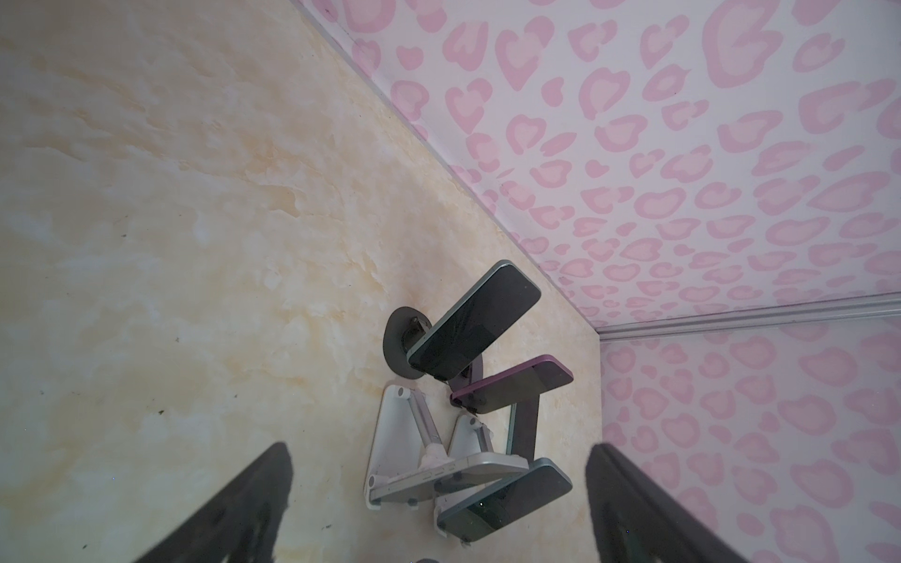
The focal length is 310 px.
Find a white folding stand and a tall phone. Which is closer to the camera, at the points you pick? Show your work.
White folding stand: at (408, 479), depth ≈ 27.9 cm
Tall phone: at (505, 294), depth ≈ 31.1 cm
Compare the depths: 27.9 < 31.1
Closer: white folding stand
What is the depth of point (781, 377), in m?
0.650
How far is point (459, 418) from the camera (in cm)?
43.0
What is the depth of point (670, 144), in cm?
45.6
